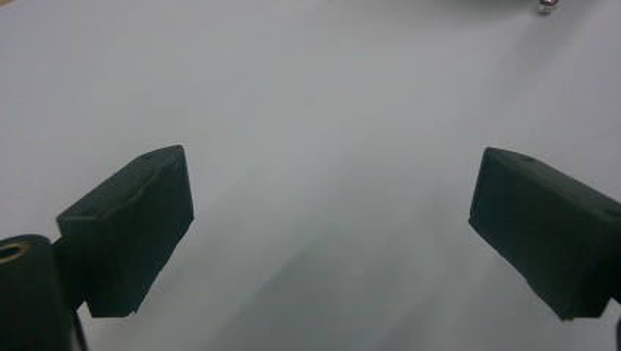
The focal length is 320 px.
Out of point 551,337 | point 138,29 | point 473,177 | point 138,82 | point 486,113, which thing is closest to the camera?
point 551,337

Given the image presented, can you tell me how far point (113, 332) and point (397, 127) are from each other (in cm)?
14.6

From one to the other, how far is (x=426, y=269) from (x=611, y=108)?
4.92 inches

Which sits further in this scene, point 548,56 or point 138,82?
point 138,82

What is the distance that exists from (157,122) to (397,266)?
0.14 metres

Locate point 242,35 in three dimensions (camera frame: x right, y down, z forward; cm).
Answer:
(-4.6, -9.6, 21.8)

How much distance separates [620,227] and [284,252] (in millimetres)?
96

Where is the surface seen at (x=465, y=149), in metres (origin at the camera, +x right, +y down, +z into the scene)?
(0.071, -0.011, 0.143)

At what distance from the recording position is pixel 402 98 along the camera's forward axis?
0.547 feet

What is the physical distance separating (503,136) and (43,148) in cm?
23.7

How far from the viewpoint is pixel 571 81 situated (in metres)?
0.16

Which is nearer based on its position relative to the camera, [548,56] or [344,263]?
[344,263]

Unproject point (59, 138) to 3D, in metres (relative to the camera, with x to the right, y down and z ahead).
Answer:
(-0.140, -0.021, 0.176)

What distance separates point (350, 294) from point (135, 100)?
0.17m

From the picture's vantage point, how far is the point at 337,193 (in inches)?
5.39

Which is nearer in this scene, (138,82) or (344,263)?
(344,263)

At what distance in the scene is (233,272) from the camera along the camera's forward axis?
0.12 meters

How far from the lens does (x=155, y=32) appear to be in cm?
23.3

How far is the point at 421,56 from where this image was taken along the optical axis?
18.6 cm

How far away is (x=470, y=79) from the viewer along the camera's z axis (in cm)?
17.0

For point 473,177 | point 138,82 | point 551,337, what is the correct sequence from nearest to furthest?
point 551,337 → point 473,177 → point 138,82

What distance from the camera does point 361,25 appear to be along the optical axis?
8.33 inches

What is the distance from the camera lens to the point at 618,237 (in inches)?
2.32
